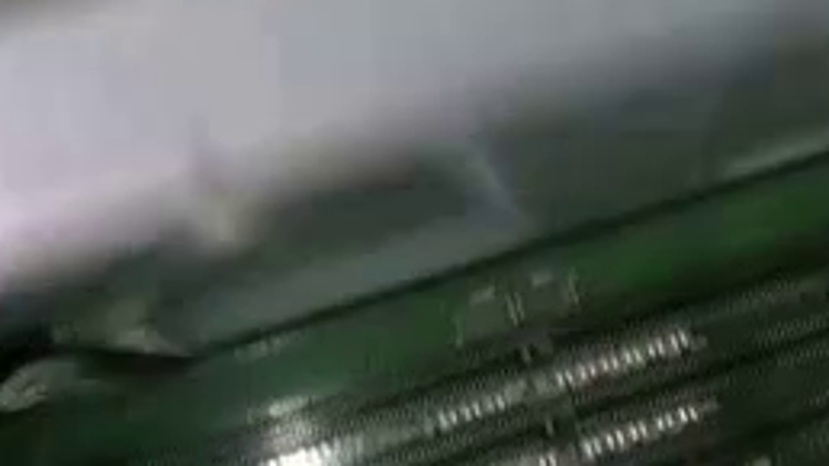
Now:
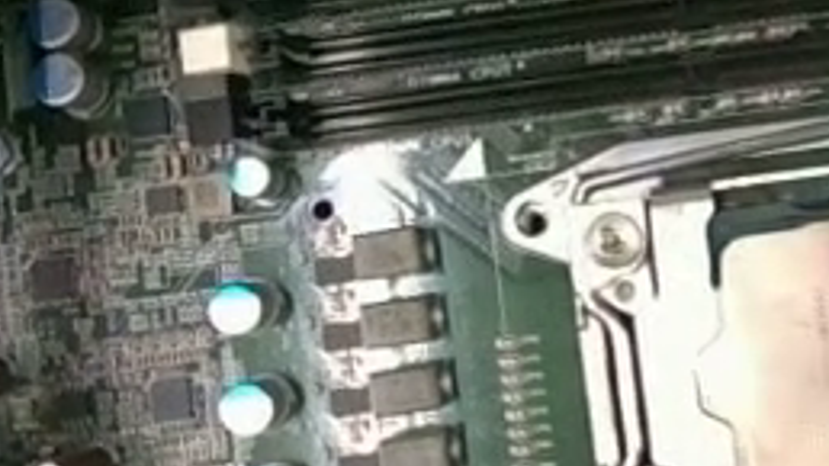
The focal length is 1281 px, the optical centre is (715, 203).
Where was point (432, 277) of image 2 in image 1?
out of view
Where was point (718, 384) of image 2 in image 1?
out of view
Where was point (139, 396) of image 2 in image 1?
out of view
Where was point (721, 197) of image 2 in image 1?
out of view
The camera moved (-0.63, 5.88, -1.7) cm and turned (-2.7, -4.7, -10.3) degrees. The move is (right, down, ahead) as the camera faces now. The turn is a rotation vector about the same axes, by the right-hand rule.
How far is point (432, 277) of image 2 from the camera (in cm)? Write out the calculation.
Match in image 1: out of view, so can't triangulate
Depth by eye ≈ 19.7 cm
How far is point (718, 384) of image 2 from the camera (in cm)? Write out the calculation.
Match in image 1: out of view, so can't triangulate
Depth by eye ≈ 19.0 cm
